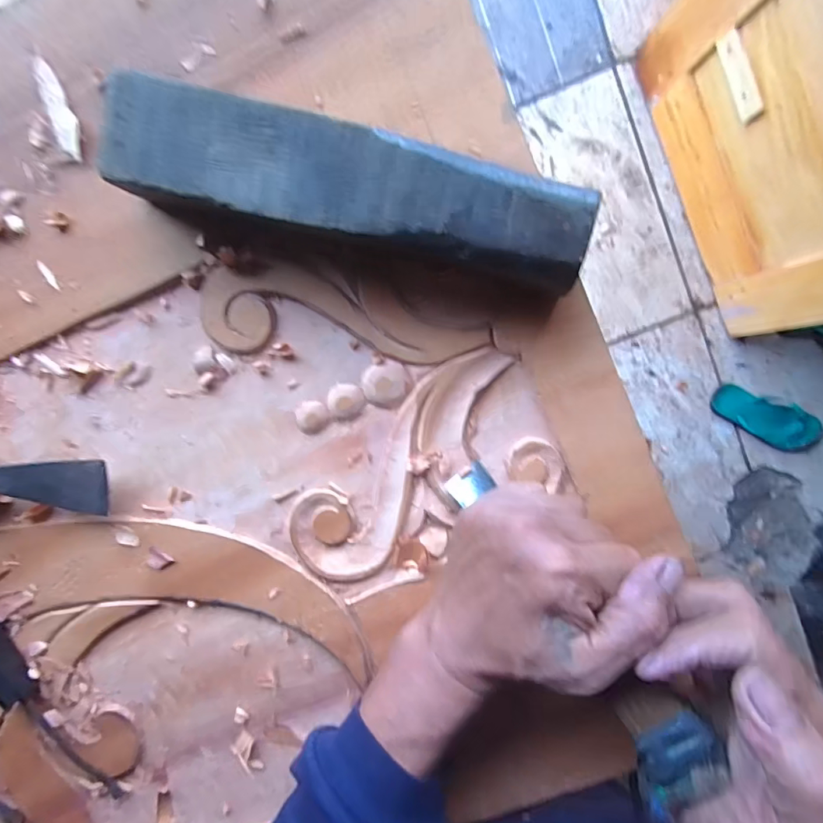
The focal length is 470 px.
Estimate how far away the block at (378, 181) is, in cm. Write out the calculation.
Edges: (101, 130), (590, 244)
Actual size ≈ 27.5 cm
Apparent size = √((590 − 101)² + (244 − 130)²) = 502 px
Distance = focal length × actual size ÷ apparent size = 470 × 27.5 ÷ 502 = 25.7 cm
